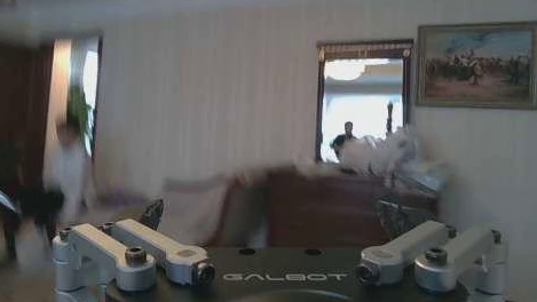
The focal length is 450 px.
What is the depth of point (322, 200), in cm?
308.3
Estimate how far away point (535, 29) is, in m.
3.04
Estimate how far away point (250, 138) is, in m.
3.88
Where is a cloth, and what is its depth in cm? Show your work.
Location: (68, 172)
Edges: (45, 188), (92, 179)
Apparent span = sqrt((92 - 45)**2 + (188 - 179)**2) = 48 px
Actual span ~ 38.2 cm
Distance from the camera = focal length * actual span / apparent span = 450 * 38.2 / 48 = 358.1 cm
